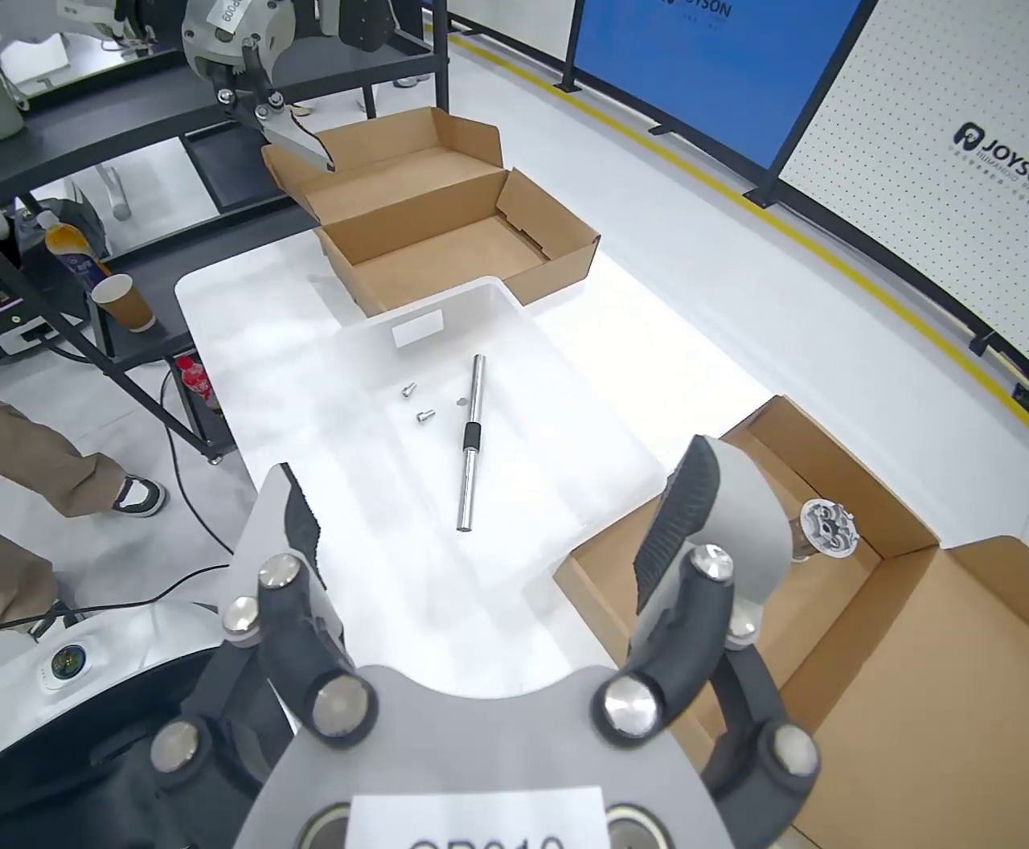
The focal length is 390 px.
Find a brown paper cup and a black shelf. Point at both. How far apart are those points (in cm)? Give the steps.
Brown paper cup: pixel (125, 301), depth ≈ 67.9 cm
Black shelf: pixel (153, 342), depth ≈ 72.1 cm
Gap in the image plane ≈ 7.5 cm
Depth gap = 72.1 - 67.9 = 4.2 cm
Straight-line distance = sqrt(gap in the image plane^2 + depth gap^2) = sqrt(7.5^2 + 4.2^2) = 8.6 cm
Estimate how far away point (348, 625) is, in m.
0.344
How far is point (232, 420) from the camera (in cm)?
44.1
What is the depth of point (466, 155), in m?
0.667
